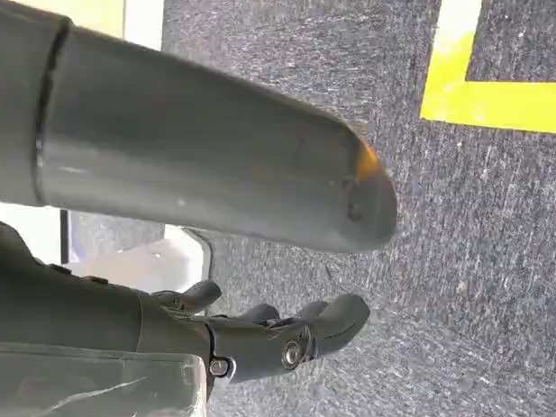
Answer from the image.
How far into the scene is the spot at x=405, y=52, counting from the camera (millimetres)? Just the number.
590
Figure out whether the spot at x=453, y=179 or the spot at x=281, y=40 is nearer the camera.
spot at x=453, y=179
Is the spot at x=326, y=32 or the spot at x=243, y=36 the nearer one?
spot at x=326, y=32
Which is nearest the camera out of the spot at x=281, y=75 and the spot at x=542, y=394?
spot at x=542, y=394
